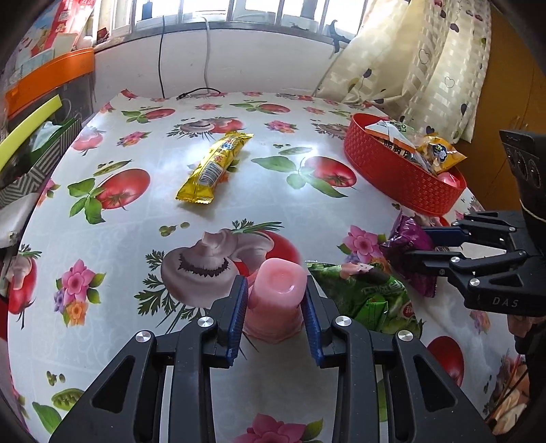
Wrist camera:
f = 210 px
<question>Range to pixel (331, 155) (cm)? Return JSON.</question>
<answer>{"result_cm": 27.8}</answer>
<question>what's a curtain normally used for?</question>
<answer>it's used to cover a window, to block light or give some privacy.</answer>
<question>distance pixel (111, 315) and pixel (331, 155)
[cm] Return JSON.</question>
<answer>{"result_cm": 30.9}</answer>
<question>Where along the depth axis is the pink jelly cup at (277, 300), counting from the camera (cm)? Return JSON.</question>
<answer>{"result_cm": 9.5}</answer>
<question>distance camera the tablecloth at (143, 239)
[cm] Return JSON.</question>
<answer>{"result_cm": 14.6}</answer>
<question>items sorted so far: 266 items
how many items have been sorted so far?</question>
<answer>266 items have been sorted so far.</answer>
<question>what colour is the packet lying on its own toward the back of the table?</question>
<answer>it's yellow.</answer>
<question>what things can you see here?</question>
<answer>there's a table with a fruit and flower print cover, a red bowl with packets in it, a few loose snack packets, a pink item between the gripper's fingers, another black gripper and a curtain.</answer>
